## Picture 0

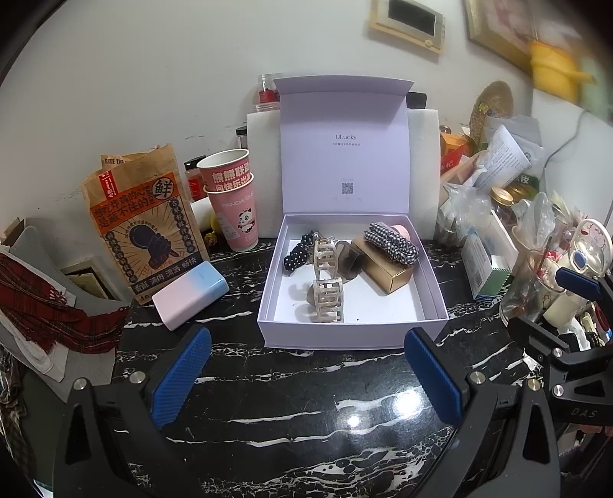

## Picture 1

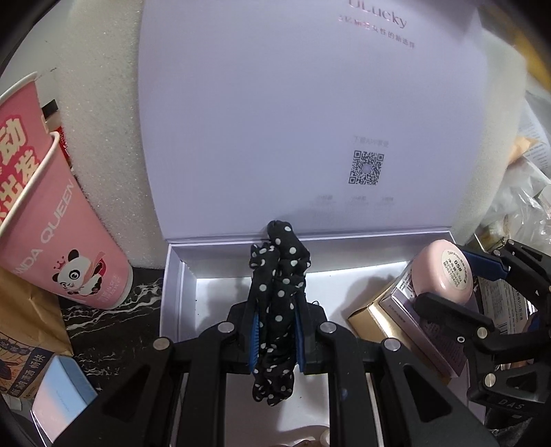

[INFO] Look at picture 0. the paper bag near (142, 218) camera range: 28.3 cm
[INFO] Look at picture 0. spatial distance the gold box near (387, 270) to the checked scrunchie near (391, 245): 3.7 cm
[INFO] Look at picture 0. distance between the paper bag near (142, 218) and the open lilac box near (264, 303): 22.2 cm
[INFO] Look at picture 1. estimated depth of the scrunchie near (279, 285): 10.7 cm
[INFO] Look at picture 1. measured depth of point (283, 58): 6.6 cm
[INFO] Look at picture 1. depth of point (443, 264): 9.9 cm
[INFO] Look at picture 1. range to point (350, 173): 10.2 cm
